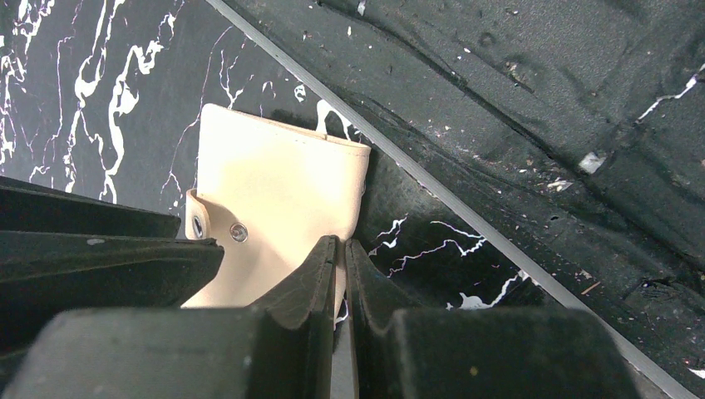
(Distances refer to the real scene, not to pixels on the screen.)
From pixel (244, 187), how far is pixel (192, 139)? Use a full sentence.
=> The segment joining pixel (244, 187) and pixel (192, 139) has a length of 2.4 inches.
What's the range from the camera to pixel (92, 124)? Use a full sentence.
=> The camera is separated from pixel (92, 124) by 9.3 inches.
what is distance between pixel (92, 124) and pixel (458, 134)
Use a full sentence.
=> As the crow flies, pixel (92, 124) to pixel (458, 134) is 9.2 inches.
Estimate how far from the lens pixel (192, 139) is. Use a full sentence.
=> In camera coordinates, pixel (192, 139) has a depth of 7.5 inches.
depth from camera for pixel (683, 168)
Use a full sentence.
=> Seen from the camera, pixel (683, 168) lies at a depth of 3.9 inches.
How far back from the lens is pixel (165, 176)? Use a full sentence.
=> The range from the camera to pixel (165, 176) is 8.1 inches.
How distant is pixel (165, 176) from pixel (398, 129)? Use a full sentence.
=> In the real scene, pixel (398, 129) and pixel (165, 176) are separated by 5.5 inches, point to point.
